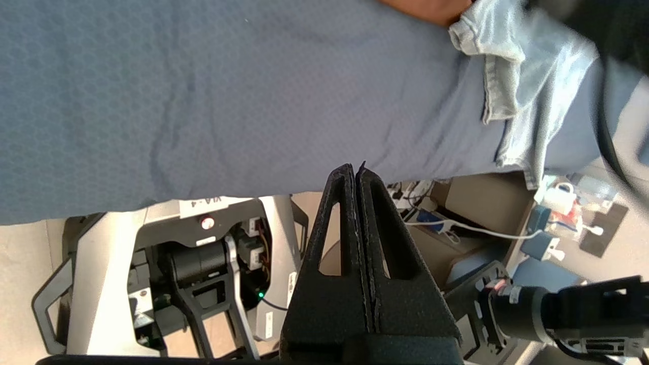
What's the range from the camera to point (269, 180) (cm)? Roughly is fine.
32 centimetres
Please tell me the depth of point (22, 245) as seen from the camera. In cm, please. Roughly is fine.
63 centimetres
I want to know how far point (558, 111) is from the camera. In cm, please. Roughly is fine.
66 centimetres
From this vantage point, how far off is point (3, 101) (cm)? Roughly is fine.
17 centimetres
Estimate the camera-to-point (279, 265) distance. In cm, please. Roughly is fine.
84 centimetres
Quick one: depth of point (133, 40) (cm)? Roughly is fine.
19 centimetres
